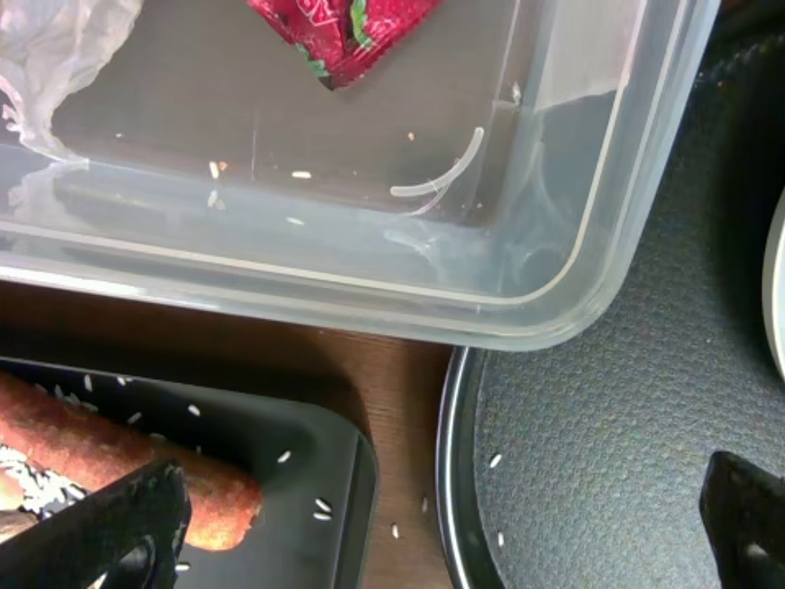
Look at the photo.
How long is a straight line from the fingertips to the red wrapper at (344, 31)? Answer: That's about 139 millimeters.
